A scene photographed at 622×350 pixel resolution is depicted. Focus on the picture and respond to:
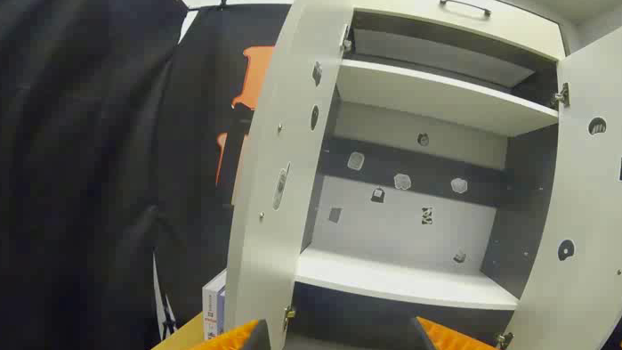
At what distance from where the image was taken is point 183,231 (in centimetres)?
63.4

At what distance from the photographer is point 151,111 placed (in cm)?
66.5

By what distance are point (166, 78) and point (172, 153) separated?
0.809 feet

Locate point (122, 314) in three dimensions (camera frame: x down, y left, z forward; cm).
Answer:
(40.9, 53.1, 56.0)

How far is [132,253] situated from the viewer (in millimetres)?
616

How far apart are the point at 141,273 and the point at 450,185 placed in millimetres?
763

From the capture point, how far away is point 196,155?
0.643 metres

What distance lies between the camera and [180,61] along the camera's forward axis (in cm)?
67.3

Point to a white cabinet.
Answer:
(428,95)

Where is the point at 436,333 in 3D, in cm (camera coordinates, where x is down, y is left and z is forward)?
(8.0, -5.5, 10.0)

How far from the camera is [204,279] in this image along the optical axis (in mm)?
618

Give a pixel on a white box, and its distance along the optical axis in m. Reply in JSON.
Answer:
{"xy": [214, 305], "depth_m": 0.291}

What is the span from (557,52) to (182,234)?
0.828 meters

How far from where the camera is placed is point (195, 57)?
0.668 metres

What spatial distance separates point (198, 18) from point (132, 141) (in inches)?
17.32

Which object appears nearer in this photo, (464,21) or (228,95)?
(464,21)

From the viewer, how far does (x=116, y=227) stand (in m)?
0.611
